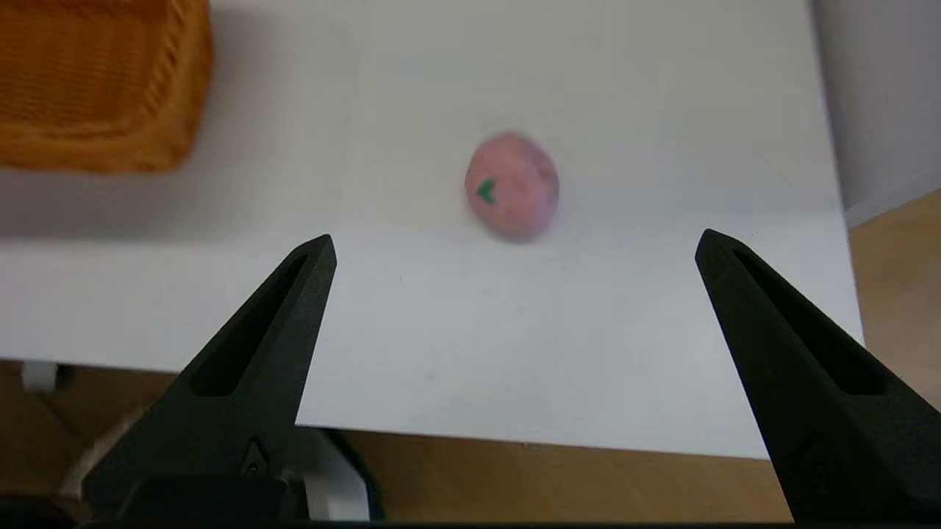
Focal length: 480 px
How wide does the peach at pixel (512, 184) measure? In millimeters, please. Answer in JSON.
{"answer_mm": 79}
